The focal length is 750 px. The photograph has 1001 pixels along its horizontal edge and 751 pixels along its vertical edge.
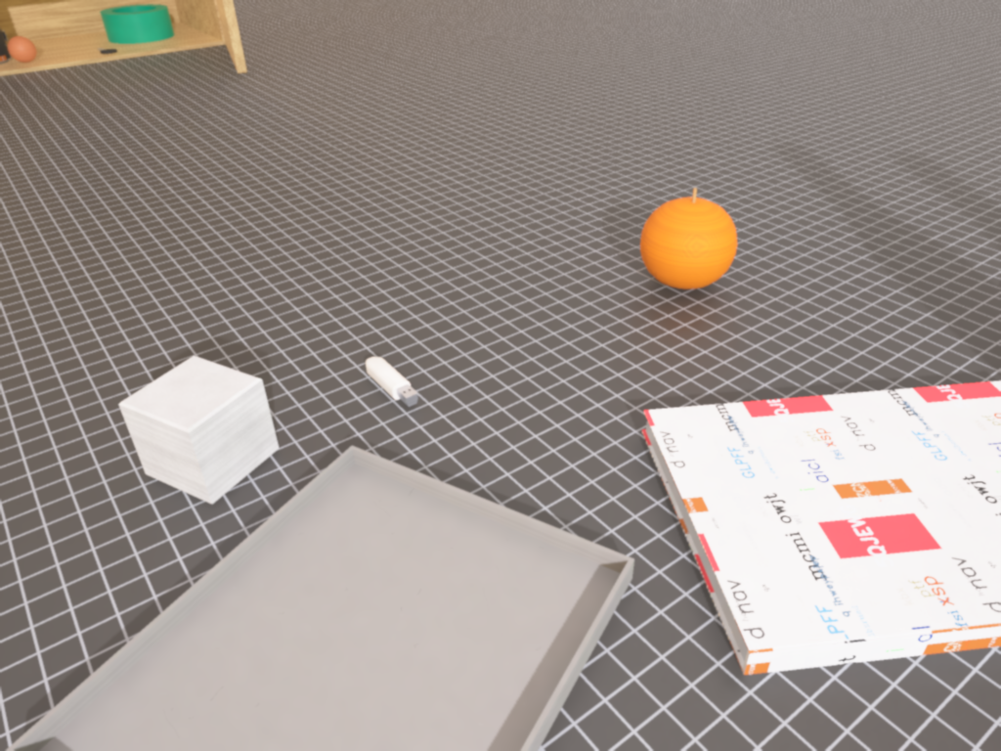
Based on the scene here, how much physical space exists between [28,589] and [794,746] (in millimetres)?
331

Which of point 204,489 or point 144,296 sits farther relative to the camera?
point 144,296

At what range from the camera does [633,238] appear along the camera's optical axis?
0.638 m

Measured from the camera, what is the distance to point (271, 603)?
1.072ft

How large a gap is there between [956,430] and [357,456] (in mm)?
319

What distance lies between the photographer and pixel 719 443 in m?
0.392

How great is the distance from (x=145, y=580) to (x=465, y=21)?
1418 millimetres

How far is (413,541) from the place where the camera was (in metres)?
0.355

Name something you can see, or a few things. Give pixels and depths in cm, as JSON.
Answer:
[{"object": "plug", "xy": [391, 380], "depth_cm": 45.2}]

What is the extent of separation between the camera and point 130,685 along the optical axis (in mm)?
295

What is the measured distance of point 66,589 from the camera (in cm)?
33.9

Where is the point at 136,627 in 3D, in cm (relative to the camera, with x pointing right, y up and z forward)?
(-15.7, -10.8, 32.2)

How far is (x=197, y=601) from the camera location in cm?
32.6

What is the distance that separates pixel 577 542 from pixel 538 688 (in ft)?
0.233

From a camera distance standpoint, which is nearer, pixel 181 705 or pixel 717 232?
pixel 181 705

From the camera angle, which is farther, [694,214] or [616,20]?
[616,20]

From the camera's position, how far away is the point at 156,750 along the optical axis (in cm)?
27.4

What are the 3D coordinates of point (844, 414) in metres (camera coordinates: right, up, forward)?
(0.189, -0.021, 0.410)
